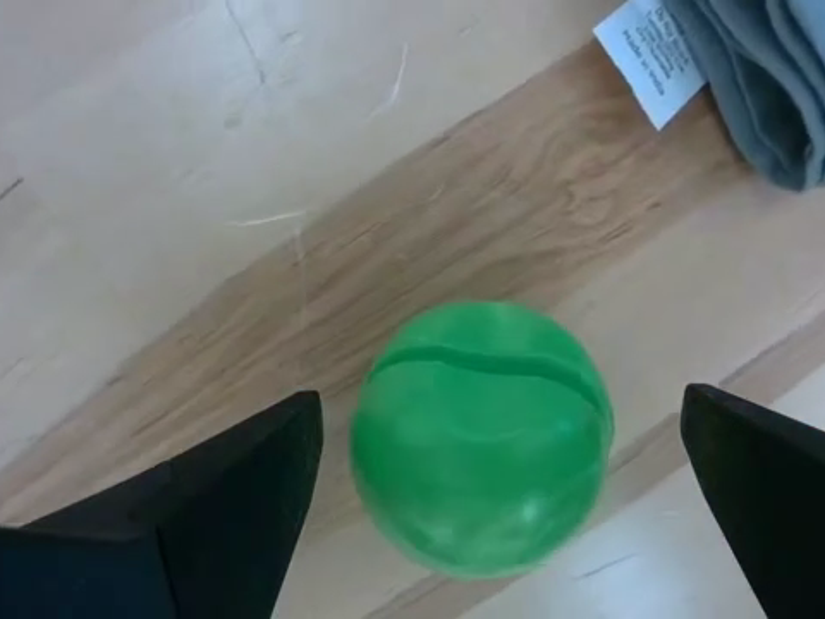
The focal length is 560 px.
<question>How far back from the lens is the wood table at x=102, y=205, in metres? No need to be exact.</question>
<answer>0.11</answer>
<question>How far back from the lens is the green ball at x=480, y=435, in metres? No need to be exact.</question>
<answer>0.09</answer>
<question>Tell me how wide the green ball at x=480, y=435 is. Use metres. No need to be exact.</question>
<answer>0.04</answer>
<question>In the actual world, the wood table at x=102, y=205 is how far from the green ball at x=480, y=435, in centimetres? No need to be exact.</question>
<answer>9</answer>
